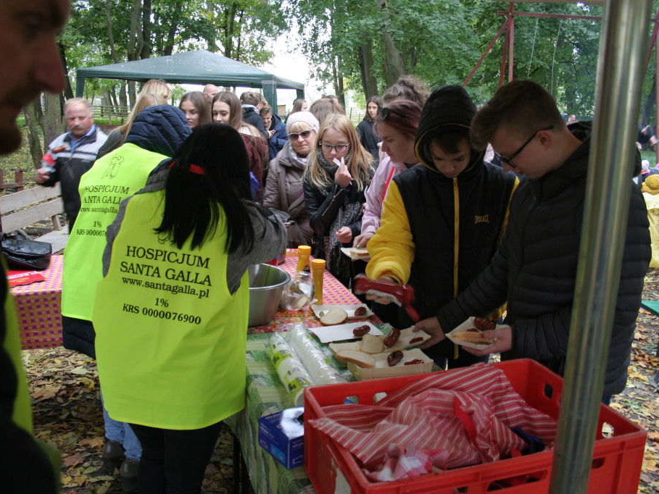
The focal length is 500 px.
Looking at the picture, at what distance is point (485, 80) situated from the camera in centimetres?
1617

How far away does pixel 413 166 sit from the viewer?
2.69m

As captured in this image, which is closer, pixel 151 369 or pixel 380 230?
pixel 151 369

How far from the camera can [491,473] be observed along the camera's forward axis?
106 cm

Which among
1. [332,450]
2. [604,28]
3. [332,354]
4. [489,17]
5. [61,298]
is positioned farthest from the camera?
[489,17]

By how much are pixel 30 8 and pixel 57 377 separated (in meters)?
4.15

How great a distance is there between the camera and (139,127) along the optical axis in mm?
2465

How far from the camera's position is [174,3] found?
62.9ft

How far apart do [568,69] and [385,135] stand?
863 cm

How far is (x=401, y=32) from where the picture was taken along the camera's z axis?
13.4 meters

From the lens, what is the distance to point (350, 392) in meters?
1.39

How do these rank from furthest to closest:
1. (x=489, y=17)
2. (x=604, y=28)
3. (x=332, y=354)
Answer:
1. (x=489, y=17)
2. (x=332, y=354)
3. (x=604, y=28)

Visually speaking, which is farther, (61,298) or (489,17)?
(489,17)

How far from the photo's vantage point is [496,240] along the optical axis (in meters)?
2.29

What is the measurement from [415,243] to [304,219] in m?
2.12

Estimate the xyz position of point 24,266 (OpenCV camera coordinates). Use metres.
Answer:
(-1.96, 0.13, 3.15)

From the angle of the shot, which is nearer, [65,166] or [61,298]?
[61,298]

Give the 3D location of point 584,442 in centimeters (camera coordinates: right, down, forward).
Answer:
(39, 30, 76)

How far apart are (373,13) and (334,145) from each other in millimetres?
11184

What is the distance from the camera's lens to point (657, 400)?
3.97 metres

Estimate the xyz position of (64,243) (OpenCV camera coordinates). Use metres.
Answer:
(-3.05, -0.04, 5.65)

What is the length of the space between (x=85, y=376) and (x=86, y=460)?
3.89 ft

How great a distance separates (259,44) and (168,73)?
659 inches
